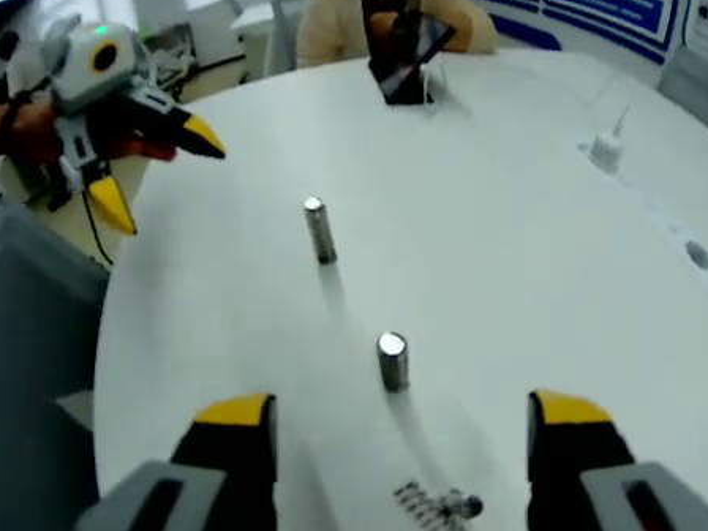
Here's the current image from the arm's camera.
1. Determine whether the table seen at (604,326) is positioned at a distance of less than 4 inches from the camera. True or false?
False.
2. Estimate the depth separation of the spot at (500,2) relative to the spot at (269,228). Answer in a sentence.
With the spot at (269,228) set to zero depth, the spot at (500,2) sits at 71.9 inches.
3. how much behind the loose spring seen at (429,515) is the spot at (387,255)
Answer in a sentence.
From the camera, the spot at (387,255) is more distant than the loose spring seen at (429,515) by 4.8 inches.
